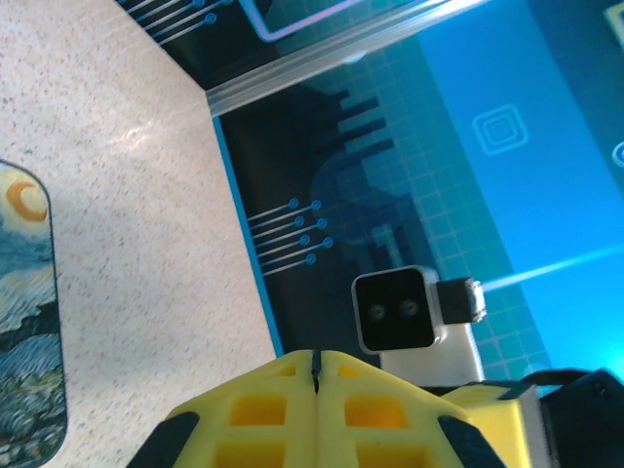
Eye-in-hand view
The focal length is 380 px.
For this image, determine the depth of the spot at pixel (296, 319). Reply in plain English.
Approximately 0.681 m.
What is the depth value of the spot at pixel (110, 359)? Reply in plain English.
0.286 m or so.
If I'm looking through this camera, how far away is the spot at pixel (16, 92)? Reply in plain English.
About 0.285 m.
